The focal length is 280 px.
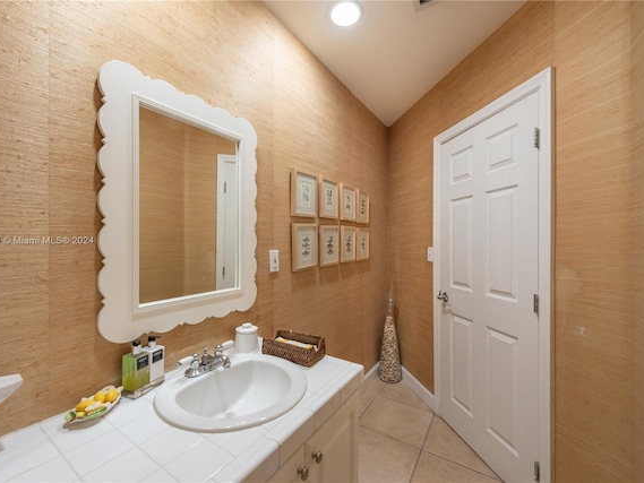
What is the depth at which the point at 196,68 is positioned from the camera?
3.53 feet

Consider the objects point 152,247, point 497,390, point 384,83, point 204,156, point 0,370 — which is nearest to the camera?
point 0,370

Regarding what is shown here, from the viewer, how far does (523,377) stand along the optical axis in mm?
1414

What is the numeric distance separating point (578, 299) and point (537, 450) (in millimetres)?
762

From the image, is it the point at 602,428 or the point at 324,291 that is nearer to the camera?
the point at 602,428

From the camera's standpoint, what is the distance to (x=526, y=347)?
4.57ft

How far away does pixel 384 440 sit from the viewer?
5.89 feet

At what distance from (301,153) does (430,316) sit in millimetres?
1546

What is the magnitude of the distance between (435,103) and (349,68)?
0.72 metres

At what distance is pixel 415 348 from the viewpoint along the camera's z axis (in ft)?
7.82

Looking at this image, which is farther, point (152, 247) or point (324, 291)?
point (324, 291)

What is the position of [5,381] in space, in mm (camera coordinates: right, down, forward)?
(-720, 318, 601)

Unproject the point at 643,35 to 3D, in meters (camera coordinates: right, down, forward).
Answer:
(1.05, -0.67, 0.95)

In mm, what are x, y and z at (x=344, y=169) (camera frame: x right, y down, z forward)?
(163, -540, 2079)

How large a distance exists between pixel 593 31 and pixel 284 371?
1777 mm

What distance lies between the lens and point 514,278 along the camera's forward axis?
1.47 m

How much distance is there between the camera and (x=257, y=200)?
52.5 inches

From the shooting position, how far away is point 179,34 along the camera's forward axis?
40.0 inches

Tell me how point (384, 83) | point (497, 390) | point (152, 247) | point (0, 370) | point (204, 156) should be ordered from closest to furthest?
point (0, 370), point (152, 247), point (204, 156), point (497, 390), point (384, 83)

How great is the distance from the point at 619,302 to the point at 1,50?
2.02 metres

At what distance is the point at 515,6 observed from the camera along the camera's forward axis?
1.44 meters

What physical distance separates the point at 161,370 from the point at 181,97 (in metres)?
0.96
